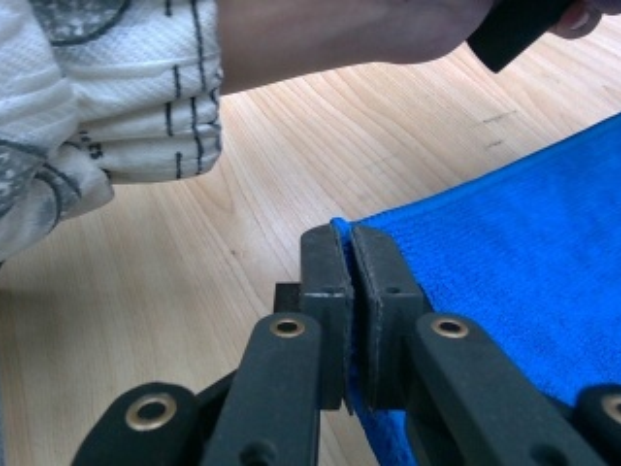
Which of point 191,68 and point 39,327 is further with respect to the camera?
point 39,327

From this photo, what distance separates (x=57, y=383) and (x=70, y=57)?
5.67 inches

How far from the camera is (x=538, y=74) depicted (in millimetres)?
325

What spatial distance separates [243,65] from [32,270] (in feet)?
0.539

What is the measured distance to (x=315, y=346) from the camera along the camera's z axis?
0.065 m

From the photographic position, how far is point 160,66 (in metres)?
0.107

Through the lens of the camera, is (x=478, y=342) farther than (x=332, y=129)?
No

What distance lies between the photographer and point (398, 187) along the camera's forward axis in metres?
0.253

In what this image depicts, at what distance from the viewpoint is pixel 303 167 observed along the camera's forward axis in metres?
0.263

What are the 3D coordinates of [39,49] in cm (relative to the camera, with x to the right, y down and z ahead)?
(-6.2, -4.2, 9.6)

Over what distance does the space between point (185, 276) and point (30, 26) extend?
0.458 ft

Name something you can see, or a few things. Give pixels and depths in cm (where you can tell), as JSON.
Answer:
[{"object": "cloth", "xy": [594, 241]}, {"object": "patterned sleeve", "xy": [41, 107], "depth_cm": 10.0}]

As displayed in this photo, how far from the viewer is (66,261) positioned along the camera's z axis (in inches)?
8.68

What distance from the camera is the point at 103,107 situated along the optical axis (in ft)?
0.358

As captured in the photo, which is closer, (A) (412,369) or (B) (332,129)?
(A) (412,369)

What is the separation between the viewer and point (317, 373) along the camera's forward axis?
0.194ft

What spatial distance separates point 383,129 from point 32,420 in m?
0.249

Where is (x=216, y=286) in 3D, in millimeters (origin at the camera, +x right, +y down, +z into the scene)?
(-47, 27, 211)
